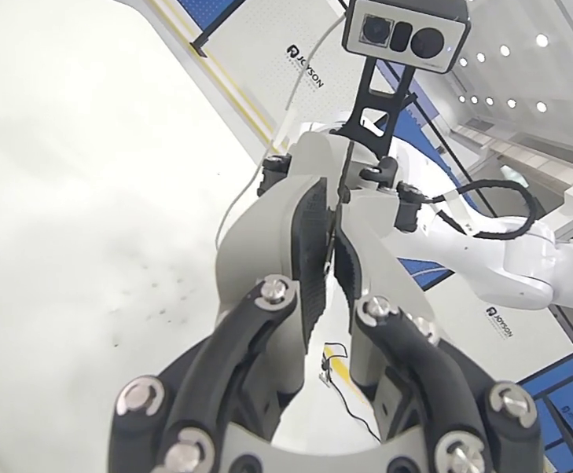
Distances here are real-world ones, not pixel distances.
The point at <147, 346> and the point at <549, 104> sit about nine hundred fifty centimetres from each other.
The point at <562, 67> lies at roughly six hundred sixty-eight centimetres from the camera.
The distance of the point at <42, 209> from the point at <219, 67> is about three hundred nineteen centimetres.
From the viewpoint of this photo, the point at <509, 112> is eight hundred six centimetres away.
